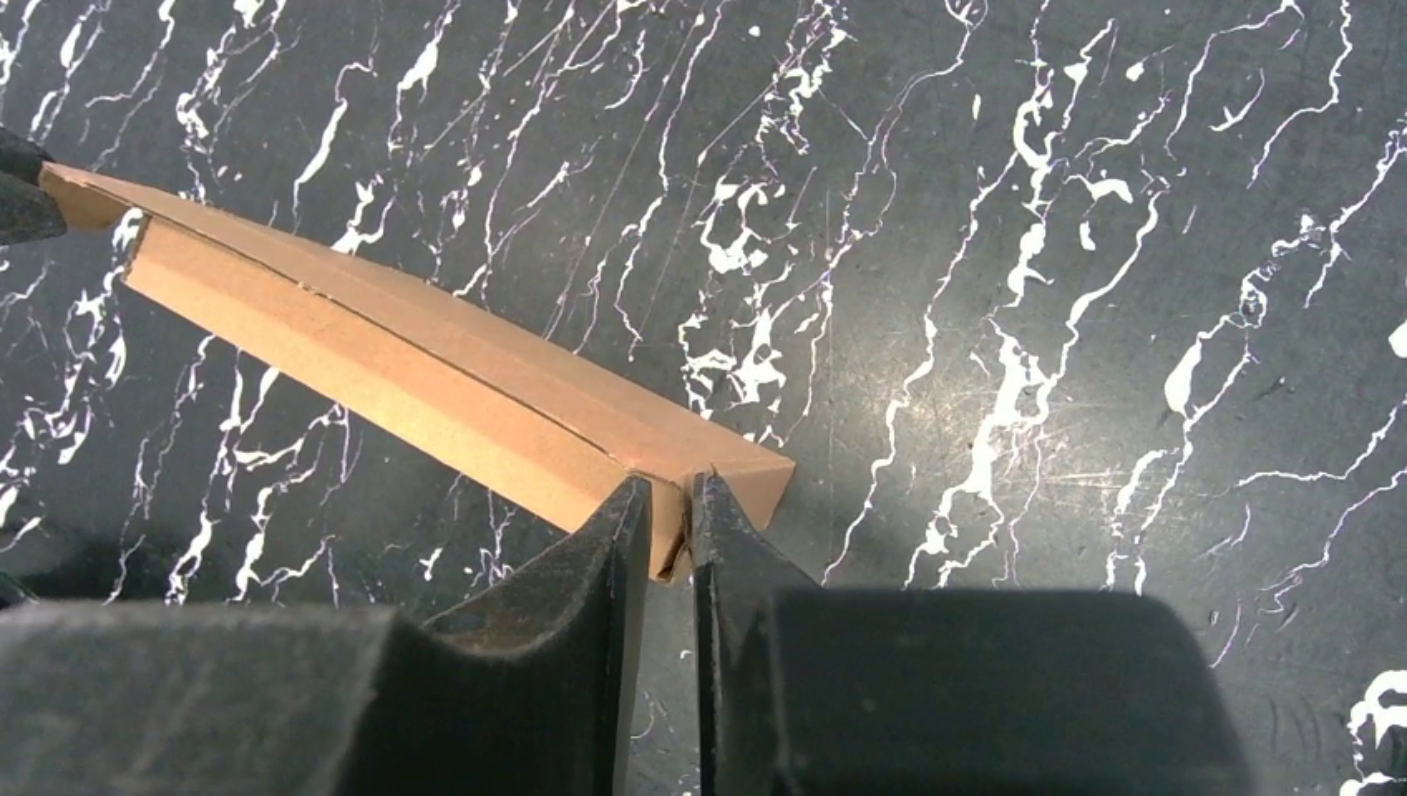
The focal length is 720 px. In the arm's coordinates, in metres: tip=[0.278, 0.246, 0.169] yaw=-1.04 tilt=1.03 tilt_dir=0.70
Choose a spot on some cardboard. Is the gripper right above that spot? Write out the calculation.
Cardboard: pixel (525, 415)
Where the gripper would land: (685, 491)
Error right in the image ≈ -0.042 m
Error up in the image ≈ 0.020 m
Image right, in the arm's axes = (cos(yaw), sin(yaw)) = (cos(-1.04), sin(-1.04)) = (0.506, -0.862)
Image up, in the arm's axes = (-sin(yaw), cos(yaw)) = (0.862, 0.506)
Move = error right · image right + error up · image up = -0.042 · (0.506, -0.862) + 0.020 · (0.862, 0.506) = (-0.004, 0.046) m
New position = tip + move = (0.278, 0.246) + (-0.004, 0.046) = (0.274, 0.292) m
Distance to move = √((-0.004)² + 0.046²) = 0.046 m
Lined up (within 0.02 m)? 0.046 ≥ 0.02, so no
